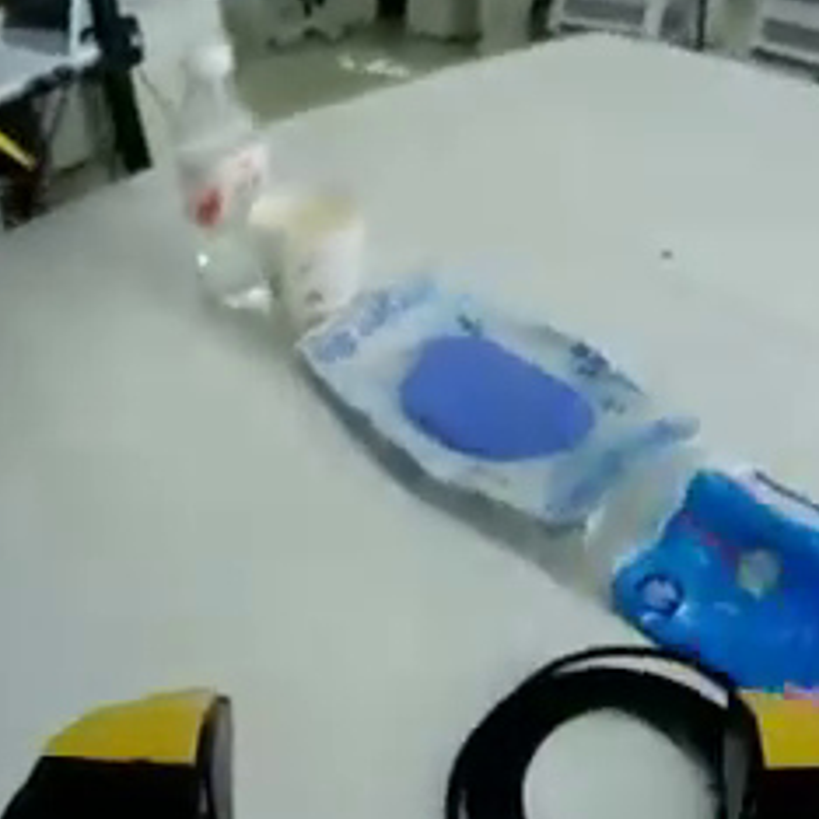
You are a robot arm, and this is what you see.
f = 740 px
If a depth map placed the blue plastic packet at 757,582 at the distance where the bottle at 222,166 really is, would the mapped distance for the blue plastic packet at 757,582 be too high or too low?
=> too high
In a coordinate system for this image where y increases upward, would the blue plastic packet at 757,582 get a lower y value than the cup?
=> yes
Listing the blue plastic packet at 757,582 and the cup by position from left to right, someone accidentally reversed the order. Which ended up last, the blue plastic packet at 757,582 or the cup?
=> the cup
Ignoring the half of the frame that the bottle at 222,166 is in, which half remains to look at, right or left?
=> right
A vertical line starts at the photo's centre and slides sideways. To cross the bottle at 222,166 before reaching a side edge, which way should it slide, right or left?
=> left
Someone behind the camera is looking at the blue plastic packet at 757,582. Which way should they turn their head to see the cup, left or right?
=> left
